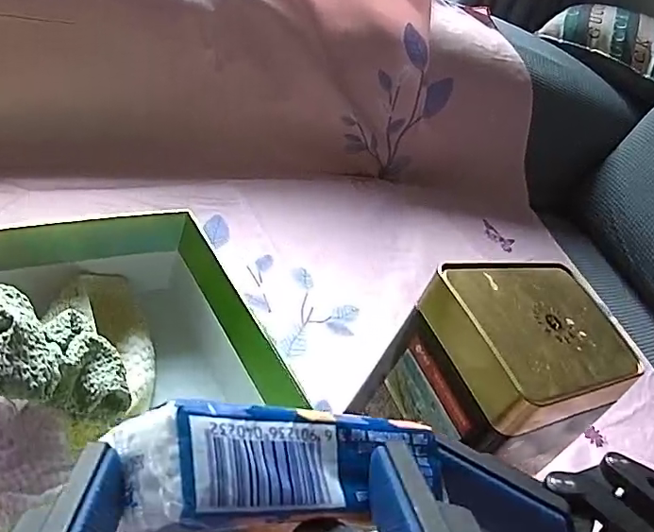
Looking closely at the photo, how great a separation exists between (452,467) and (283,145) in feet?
1.663

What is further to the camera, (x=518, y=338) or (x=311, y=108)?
(x=311, y=108)

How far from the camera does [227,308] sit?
344 mm

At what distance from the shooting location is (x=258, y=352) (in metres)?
0.320

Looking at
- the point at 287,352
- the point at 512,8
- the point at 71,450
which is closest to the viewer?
the point at 71,450

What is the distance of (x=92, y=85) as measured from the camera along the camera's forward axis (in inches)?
19.15

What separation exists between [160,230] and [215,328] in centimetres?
7.5

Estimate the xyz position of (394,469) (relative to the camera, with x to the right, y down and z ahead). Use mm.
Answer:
(14, 38, 105)

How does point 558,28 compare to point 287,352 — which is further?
point 558,28

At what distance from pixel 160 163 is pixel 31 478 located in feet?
1.233

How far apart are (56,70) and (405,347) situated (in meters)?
0.390

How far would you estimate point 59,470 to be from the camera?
222 mm

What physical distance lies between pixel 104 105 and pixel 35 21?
0.106 meters

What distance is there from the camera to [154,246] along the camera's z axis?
374mm

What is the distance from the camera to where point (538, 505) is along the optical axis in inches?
5.17

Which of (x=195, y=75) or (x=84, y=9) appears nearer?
(x=84, y=9)

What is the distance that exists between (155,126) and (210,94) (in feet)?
0.211

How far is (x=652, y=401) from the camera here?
59.7 cm

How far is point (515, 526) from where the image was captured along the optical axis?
0.134 m

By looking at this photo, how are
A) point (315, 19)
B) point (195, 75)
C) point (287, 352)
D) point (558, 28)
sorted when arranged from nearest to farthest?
point (287, 352) < point (195, 75) < point (315, 19) < point (558, 28)

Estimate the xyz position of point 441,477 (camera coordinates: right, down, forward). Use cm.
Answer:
(3.0, 5.3, 14.0)

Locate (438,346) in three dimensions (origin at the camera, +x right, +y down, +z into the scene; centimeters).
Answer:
(5.8, 4.1, 29.4)

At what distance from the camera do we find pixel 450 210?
27.55 inches
